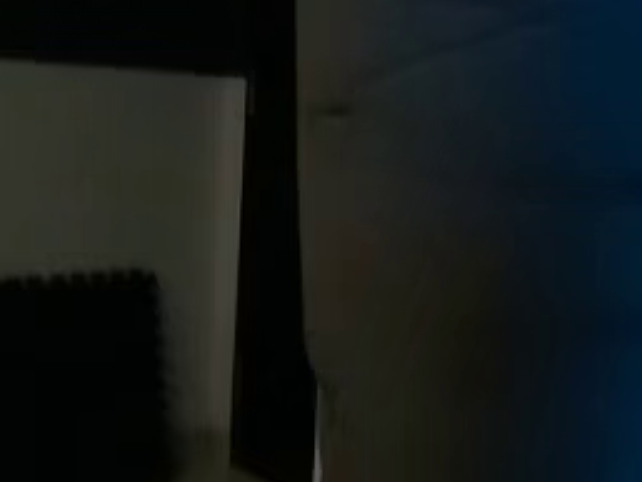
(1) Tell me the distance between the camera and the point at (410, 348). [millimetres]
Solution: approx. 58 millimetres
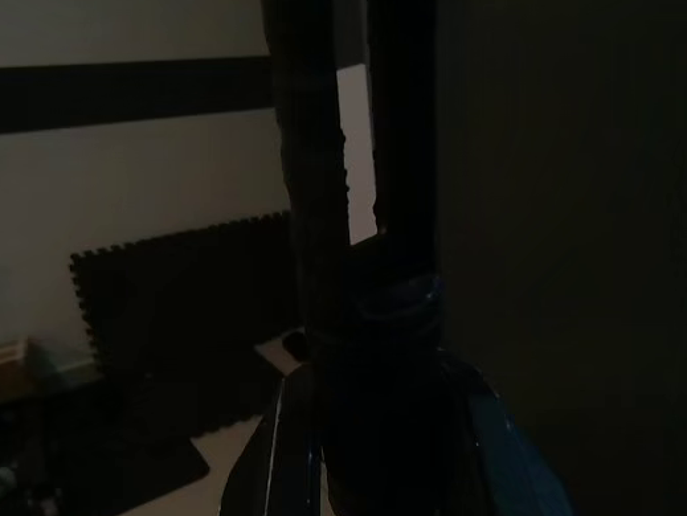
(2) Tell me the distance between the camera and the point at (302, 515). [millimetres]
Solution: approx. 66 millimetres
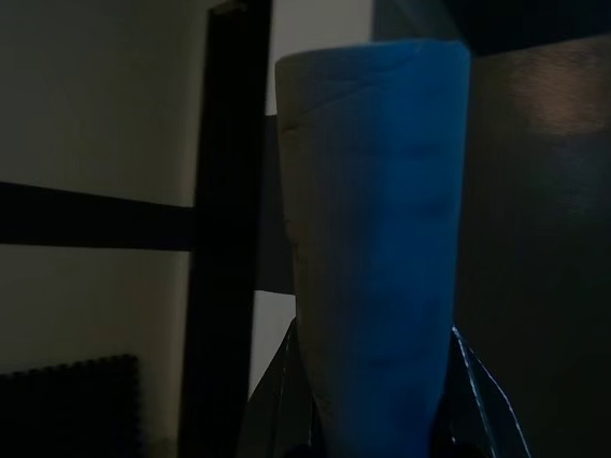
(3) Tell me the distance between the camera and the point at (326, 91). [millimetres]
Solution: approx. 58 millimetres
